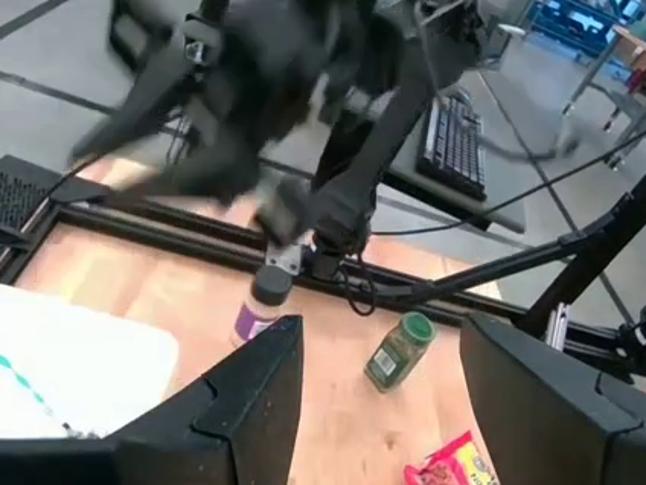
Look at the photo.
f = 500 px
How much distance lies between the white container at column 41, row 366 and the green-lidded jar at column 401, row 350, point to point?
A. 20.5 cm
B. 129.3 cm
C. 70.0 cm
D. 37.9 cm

D. 37.9 cm

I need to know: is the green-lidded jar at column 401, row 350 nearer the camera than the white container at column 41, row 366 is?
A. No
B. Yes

A. No

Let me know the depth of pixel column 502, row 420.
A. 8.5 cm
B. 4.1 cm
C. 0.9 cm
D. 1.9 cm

A. 8.5 cm

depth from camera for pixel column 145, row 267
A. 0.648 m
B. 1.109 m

A. 0.648 m

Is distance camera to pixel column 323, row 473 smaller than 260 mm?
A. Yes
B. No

B. No

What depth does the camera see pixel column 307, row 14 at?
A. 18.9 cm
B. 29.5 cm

B. 29.5 cm

